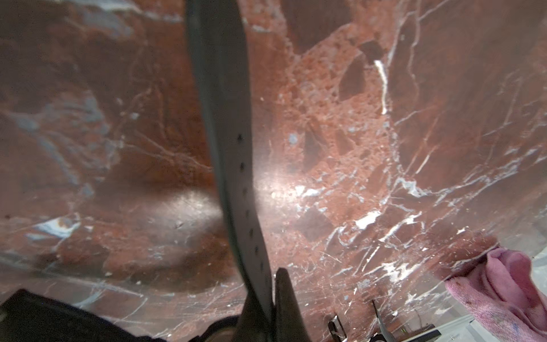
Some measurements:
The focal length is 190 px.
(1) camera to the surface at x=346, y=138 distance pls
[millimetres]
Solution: 102 mm
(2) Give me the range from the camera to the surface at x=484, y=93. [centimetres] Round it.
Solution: 12 cm
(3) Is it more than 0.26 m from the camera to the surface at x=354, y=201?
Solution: Nope
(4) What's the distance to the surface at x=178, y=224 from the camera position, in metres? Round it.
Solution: 0.09 m
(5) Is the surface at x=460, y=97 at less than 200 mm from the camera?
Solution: Yep
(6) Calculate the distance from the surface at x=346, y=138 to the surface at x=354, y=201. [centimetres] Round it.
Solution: 5 cm
